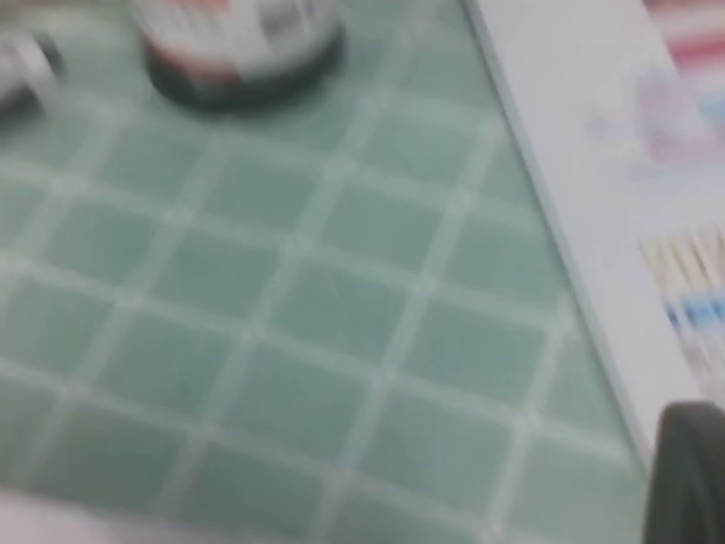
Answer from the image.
distance from point (150, 479) to the green checked tablecloth seen at (284, 325) is roughly 0.068 m
Relative to the camera, the green checked tablecloth seen at (284, 325) sits at a depth of 0.358 m.
As the crow flies, point (173, 264) to point (565, 532) is 0.160 m.
From the camera's viewpoint, the farther of point (150, 479) and point (281, 191) is point (281, 191).
